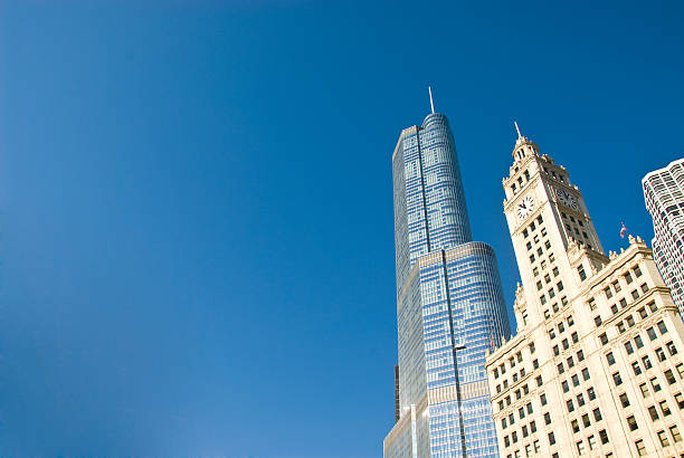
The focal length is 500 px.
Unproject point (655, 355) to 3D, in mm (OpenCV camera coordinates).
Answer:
(42610, 17241, 68500)

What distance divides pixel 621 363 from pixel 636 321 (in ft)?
21.3

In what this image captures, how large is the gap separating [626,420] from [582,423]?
7.66 metres

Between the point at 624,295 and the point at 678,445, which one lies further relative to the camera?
the point at 624,295

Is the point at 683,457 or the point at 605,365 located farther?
the point at 605,365

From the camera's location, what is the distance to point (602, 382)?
74.5 meters

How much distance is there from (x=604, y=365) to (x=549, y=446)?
52.0 ft

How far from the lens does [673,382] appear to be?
65.1 metres

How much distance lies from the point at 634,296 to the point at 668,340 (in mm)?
9068

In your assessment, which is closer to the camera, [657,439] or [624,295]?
[657,439]

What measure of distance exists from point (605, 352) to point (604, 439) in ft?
40.5

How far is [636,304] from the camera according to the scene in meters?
73.6

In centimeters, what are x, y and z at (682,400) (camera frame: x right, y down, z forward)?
(4294, 2165, 6359)

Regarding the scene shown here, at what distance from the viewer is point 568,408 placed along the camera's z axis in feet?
261

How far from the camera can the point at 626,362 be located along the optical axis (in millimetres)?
72188

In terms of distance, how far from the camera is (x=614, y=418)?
70.7 meters

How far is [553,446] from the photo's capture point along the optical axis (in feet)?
258

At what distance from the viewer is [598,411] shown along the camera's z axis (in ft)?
244

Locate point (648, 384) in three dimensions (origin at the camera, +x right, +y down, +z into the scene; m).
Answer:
(41.39, 21.04, 68.00)

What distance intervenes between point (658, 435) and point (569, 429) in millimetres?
14492

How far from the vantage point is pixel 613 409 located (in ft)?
234
